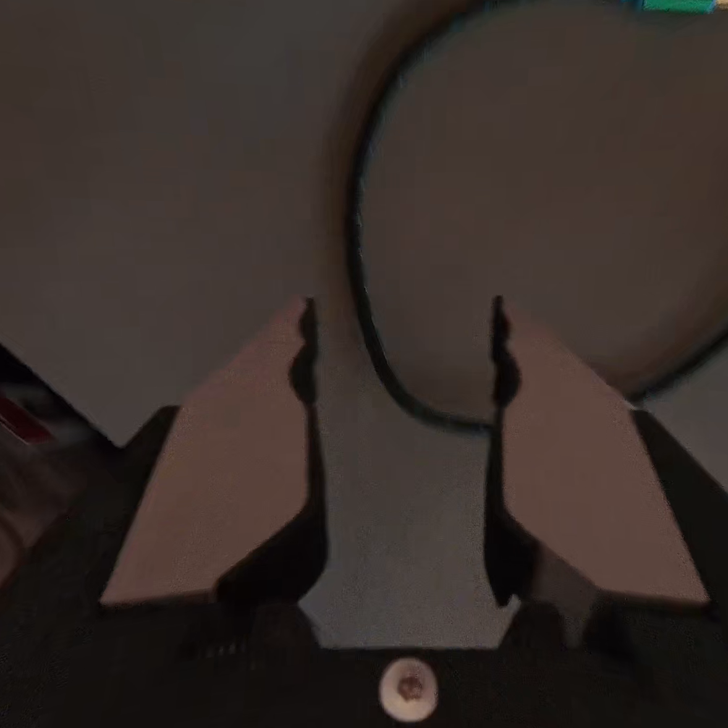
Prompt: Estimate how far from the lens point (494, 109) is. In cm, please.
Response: 19.0 centimetres

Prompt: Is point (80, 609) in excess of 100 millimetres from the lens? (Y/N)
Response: N

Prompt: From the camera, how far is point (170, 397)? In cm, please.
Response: 22.5 centimetres

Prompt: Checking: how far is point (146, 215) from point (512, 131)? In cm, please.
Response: 15.4 centimetres

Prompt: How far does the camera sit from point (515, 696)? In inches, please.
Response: 1.9 inches

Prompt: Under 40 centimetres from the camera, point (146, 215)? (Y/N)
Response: Y

